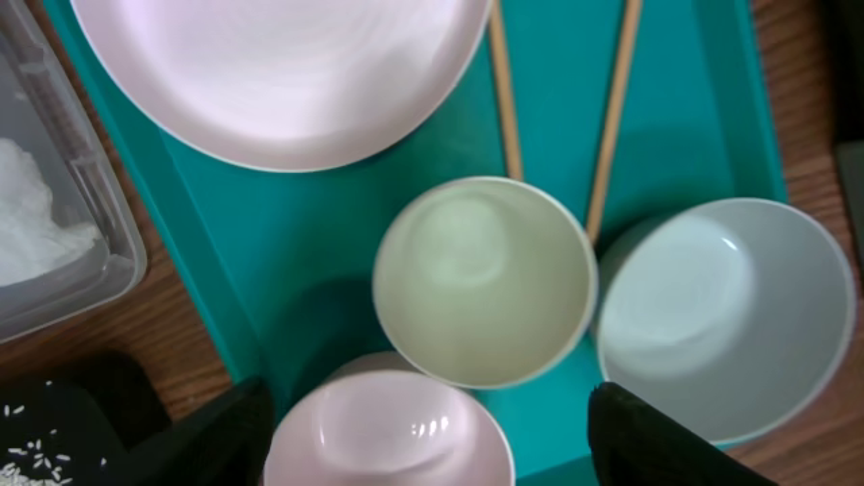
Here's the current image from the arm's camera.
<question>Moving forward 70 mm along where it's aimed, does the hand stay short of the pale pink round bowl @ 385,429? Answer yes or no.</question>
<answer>Yes</answer>
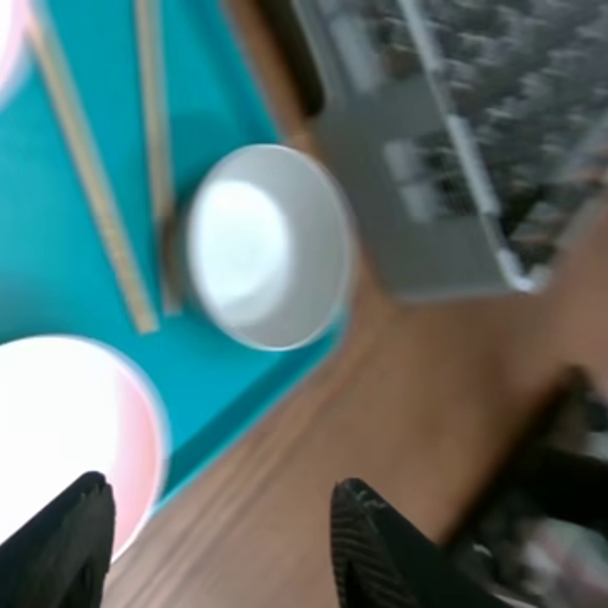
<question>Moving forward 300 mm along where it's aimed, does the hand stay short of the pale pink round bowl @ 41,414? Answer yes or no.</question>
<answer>No</answer>
